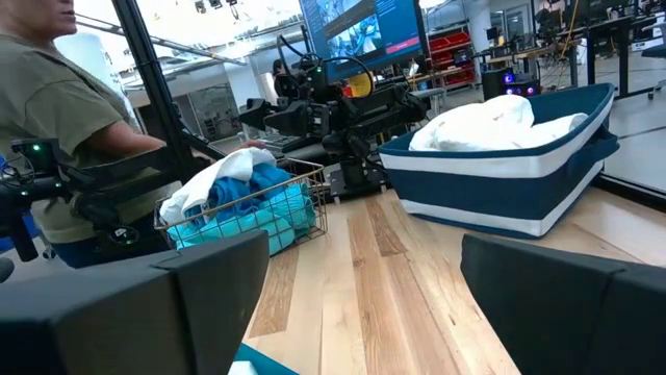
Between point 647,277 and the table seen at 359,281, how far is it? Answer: Around 41.0 cm.
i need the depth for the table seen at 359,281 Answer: Around 45.6 cm.
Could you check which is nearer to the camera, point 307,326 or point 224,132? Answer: Point 307,326.
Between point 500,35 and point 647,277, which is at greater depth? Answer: Point 500,35.
